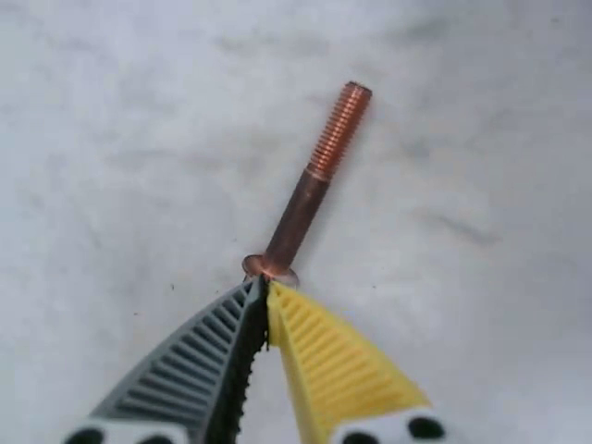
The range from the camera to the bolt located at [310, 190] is 5.5 in.
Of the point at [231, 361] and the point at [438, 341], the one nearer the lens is the point at [231, 361].
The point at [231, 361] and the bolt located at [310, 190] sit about 2.5 in from each other.
